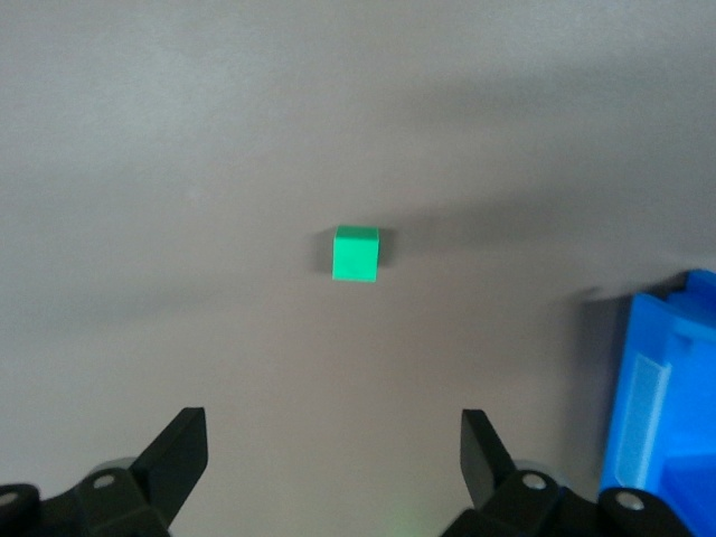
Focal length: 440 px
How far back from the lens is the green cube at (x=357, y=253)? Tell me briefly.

The estimated depth of the green cube at (x=357, y=253) from the camera is 34 cm.

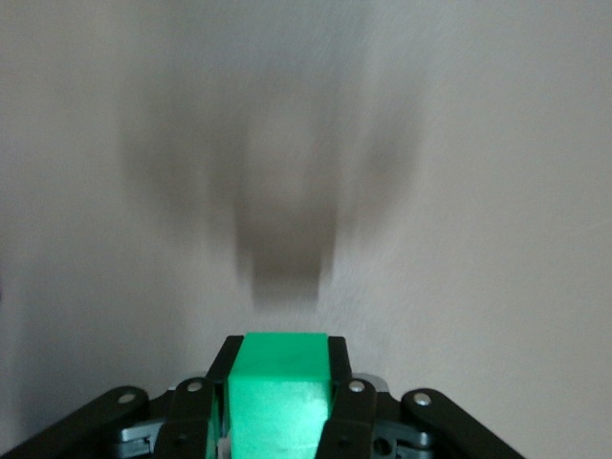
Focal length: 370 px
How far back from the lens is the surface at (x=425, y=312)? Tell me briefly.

The estimated depth of the surface at (x=425, y=312) from the camera is 21 cm.

